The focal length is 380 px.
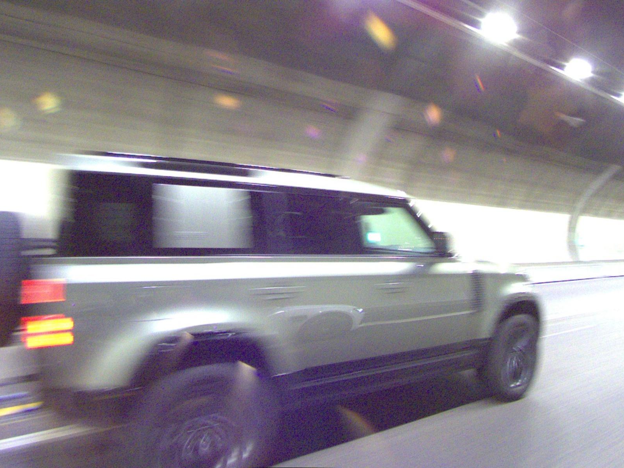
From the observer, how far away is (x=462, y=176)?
18696 millimetres

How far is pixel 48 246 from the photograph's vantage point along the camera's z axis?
5.88 feet

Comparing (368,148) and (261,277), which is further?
(368,148)

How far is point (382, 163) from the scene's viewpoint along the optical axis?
15.8 metres

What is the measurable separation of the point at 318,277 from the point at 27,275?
1.58m

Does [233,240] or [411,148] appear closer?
[233,240]

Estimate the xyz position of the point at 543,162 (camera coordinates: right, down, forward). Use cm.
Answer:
(1224, -362, 2104)

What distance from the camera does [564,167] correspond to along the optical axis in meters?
22.5

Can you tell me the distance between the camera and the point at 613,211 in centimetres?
2999

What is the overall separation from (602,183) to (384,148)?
63.7 ft

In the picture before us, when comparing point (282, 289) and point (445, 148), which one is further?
point (445, 148)

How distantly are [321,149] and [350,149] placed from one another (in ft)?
4.08

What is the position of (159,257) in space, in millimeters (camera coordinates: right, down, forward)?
(-800, 118, 1974)

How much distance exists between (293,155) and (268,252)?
11364 mm

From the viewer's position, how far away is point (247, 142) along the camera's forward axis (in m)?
12.4

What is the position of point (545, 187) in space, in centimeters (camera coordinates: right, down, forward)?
(1359, -261, 2308)

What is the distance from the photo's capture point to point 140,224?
195 cm

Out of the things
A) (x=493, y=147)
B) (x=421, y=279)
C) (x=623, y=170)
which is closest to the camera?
(x=421, y=279)

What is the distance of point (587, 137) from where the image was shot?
67.8 ft

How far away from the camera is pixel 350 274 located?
2.63 meters

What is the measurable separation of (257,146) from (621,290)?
11.9 metres

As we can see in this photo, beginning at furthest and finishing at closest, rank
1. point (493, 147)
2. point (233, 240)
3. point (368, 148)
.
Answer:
point (493, 147)
point (368, 148)
point (233, 240)

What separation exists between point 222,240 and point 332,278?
166 centimetres
